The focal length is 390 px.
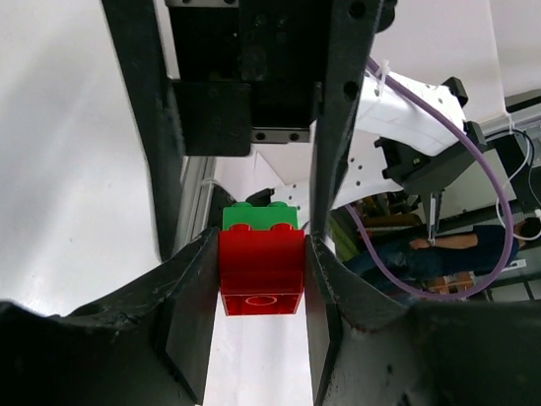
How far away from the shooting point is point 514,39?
0.679 meters

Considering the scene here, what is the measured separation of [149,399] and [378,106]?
33.5 centimetres

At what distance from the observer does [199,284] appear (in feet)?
0.349

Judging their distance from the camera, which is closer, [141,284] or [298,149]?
[141,284]

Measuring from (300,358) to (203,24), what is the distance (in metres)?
0.780

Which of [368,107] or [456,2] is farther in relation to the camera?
[456,2]

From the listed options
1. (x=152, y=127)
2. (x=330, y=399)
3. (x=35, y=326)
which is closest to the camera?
(x=35, y=326)

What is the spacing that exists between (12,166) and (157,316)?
43.1cm

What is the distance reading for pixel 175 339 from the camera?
0.083 m

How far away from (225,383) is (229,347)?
56 mm

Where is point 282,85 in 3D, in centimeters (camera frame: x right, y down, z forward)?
(0.6, -6.4, 20.8)

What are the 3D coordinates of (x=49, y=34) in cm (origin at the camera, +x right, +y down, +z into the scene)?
(-29.4, -22.4, 51.3)

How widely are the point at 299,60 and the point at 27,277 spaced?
14.33 inches

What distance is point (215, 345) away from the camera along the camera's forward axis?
60.7cm

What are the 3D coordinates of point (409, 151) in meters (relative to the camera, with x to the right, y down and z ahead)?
(0.172, -0.064, 0.474)

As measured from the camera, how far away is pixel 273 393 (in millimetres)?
708

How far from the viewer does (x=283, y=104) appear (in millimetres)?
221

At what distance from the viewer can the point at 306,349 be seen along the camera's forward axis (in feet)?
2.876

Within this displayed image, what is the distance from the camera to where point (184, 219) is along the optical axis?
2.108 ft

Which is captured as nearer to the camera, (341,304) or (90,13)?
(341,304)

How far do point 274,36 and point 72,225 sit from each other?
379 mm

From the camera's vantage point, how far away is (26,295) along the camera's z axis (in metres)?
0.389

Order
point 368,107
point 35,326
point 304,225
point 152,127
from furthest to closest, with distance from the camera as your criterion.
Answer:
1. point 304,225
2. point 368,107
3. point 152,127
4. point 35,326
